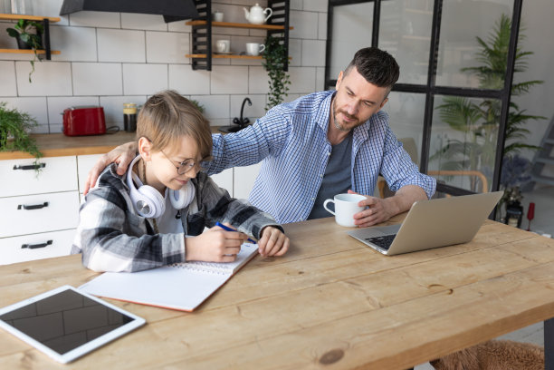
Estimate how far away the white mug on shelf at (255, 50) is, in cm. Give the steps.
Edge pixels: (245, 47), (265, 47)
Physical size ≈ 13.4 cm
Size in the image = 265 - 245 = 20 px
Focal length ≈ 510 px
Distance = focal length * physical size / size in the image = 510 * 13.4 / 20 = 341.7 cm
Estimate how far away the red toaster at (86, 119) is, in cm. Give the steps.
Edge pixels: (62, 121), (105, 121)
Physical size ≈ 25.3 cm
Size in the image = 105 - 62 = 43 px
Distance = focal length * physical size / size in the image = 510 * 25.3 / 43 = 300.1 cm
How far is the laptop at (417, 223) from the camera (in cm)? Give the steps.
Edge pixels: (348, 232), (495, 207)
Physical size ≈ 38.2 cm
Size in the image = sqrt((495 - 348)^2 + (232 - 207)^2) = 149 px
Distance = focal length * physical size / size in the image = 510 * 38.2 / 149 = 130.8 cm
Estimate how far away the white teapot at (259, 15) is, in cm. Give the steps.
Edge pixels: (244, 13), (272, 13)
Physical size ≈ 18.9 cm
Size in the image = 272 - 244 = 28 px
Distance = focal length * physical size / size in the image = 510 * 18.9 / 28 = 344.2 cm
